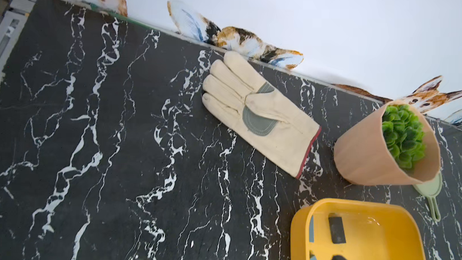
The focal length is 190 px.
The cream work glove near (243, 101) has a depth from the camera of 0.37 m.
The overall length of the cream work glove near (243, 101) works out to 0.24 m.
